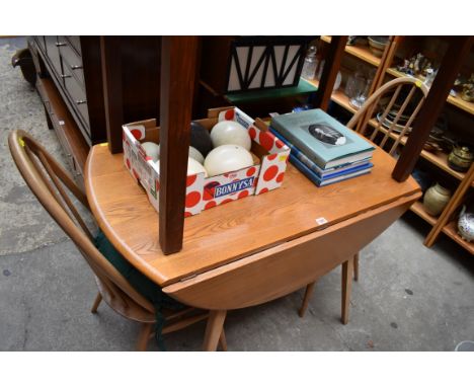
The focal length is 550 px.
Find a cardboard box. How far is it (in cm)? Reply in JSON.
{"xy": [212, 184], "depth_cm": 133.2}
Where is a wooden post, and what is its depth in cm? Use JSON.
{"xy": [175, 136], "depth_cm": 107.3}
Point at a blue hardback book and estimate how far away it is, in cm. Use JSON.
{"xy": [322, 138], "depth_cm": 155.5}
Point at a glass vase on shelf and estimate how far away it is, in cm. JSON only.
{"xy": [359, 87], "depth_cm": 264.2}
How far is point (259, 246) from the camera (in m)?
1.311
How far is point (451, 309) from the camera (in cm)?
208.9
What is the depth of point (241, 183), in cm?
138.8
